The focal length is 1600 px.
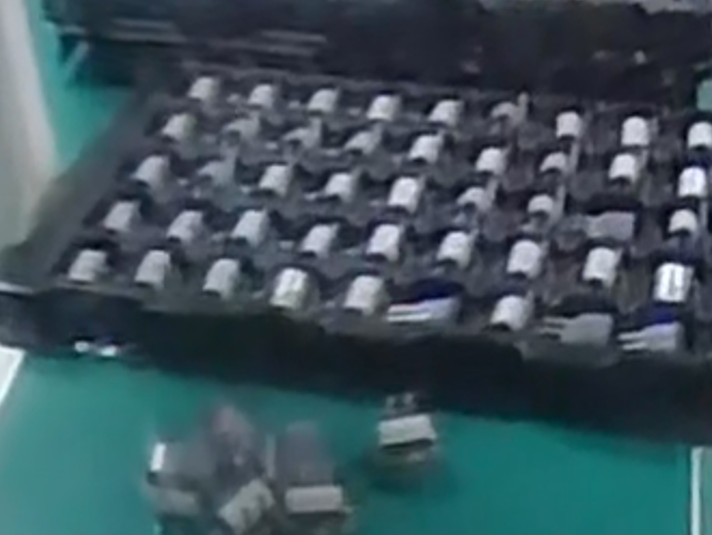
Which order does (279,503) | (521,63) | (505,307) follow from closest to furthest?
(279,503), (505,307), (521,63)

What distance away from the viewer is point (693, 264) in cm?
69.5

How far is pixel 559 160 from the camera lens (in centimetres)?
77.0

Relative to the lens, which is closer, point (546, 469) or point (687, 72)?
point (546, 469)

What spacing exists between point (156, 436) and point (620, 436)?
19.1 centimetres

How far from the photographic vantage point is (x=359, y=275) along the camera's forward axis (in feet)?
2.327

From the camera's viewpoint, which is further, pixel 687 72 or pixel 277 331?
pixel 687 72

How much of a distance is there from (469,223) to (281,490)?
173 millimetres

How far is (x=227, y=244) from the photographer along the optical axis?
0.741 m

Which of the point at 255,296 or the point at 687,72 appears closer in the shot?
the point at 255,296

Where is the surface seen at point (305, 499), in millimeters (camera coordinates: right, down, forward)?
(-19, 89, 619)

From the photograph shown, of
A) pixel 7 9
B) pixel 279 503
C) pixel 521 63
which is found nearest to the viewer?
pixel 279 503

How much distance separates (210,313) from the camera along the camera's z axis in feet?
2.261

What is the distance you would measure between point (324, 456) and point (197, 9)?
30.7 centimetres

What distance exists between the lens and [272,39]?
0.858 metres

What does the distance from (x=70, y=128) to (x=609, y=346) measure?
380 mm

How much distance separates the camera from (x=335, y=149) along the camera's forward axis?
0.809 metres

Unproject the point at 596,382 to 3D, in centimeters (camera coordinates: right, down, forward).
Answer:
(9.7, 4.6, 64.1)

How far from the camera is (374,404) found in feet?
2.192

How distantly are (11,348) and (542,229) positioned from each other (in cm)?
25.1

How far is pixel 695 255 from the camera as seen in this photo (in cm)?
70.7

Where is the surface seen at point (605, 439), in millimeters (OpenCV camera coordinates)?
(103, 71, 658)

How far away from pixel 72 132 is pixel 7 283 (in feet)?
0.613
